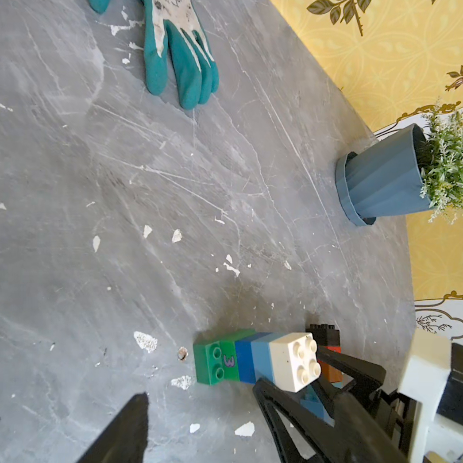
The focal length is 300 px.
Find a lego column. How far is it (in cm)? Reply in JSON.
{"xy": [262, 360], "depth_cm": 23.0}
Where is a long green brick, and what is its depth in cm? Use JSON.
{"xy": [214, 362], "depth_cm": 25.5}
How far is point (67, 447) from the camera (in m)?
0.19
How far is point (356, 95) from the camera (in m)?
0.68
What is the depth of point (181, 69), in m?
0.30
